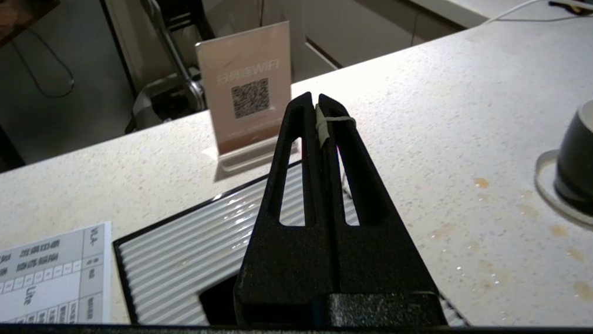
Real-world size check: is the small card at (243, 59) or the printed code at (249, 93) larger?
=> The small card.
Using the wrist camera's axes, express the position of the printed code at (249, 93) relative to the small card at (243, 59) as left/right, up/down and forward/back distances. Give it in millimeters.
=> 3 millimetres to the right, 33 millimetres down, 28 millimetres forward.
